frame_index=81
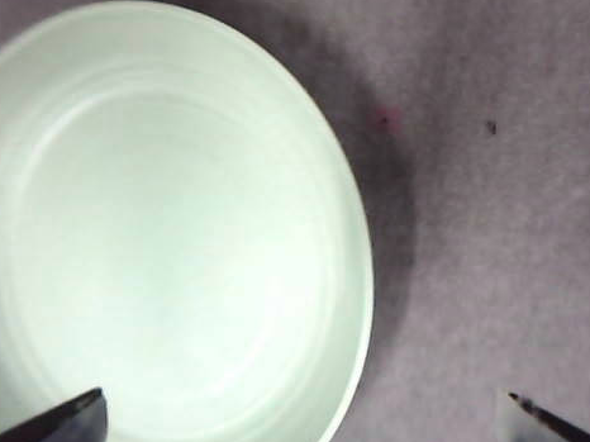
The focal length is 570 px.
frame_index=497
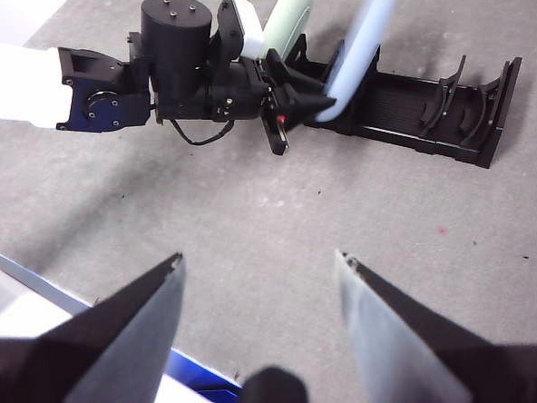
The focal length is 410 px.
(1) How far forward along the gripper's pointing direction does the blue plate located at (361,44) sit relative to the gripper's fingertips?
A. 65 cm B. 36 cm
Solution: B. 36 cm
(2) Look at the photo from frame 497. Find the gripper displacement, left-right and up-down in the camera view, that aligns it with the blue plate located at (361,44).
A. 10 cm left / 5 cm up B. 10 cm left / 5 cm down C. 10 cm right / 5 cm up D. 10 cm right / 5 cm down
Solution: C. 10 cm right / 5 cm up
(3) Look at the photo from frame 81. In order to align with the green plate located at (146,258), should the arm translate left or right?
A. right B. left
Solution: B. left
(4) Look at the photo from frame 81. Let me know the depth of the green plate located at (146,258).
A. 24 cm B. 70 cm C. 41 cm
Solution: A. 24 cm
